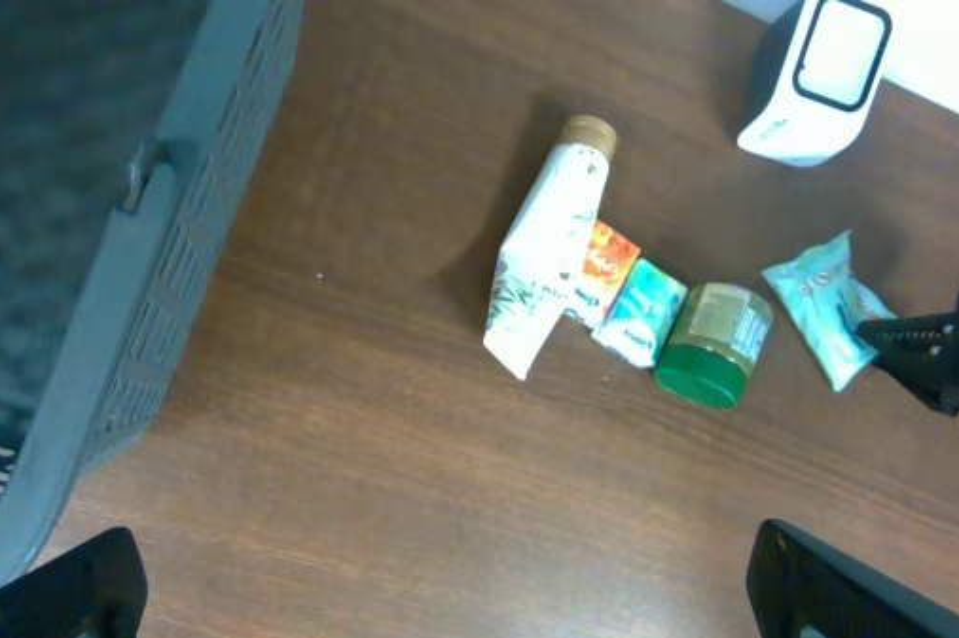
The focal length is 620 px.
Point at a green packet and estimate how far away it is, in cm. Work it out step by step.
Location: (831, 303)
Endpoints: (805, 252), (872, 360)
Apparent size = sqrt((872 - 805)^2 + (360 - 252)^2) = 127 px
Physical size ≈ 10.9 cm
Distance from the camera = focal length * physical size / apparent size = 620 * 10.9 / 127 = 53.2 cm
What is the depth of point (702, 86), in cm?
56.7
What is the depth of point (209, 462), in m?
0.437
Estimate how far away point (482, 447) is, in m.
0.480
